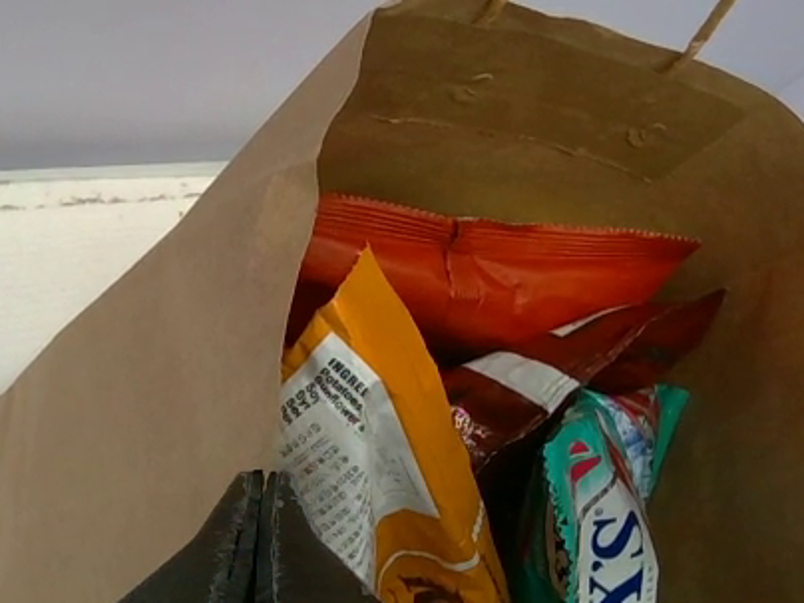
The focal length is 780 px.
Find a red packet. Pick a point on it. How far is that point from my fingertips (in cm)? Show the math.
Where the fingertips would meet: at (268, 481), depth ≈ 14.8 cm
Red packet: at (498, 267), depth ≈ 26.5 cm
Ahead = object depth − fingertip depth = 26.5 − 14.8 = 11.7 cm
Right of the fingertips ≈ 7.2 cm
Down from the fingertips ≈ -5.3 cm
Distance = √(ahead² + right² + down²) = √(11.7² + 7.2² + (-5.3)²) = 14.7 cm
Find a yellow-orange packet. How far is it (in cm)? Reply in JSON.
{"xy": [389, 466], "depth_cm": 17.4}
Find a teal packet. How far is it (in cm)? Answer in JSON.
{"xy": [598, 536], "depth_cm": 20.9}
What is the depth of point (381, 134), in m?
0.241
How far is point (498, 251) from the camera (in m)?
0.264
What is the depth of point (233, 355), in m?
0.154
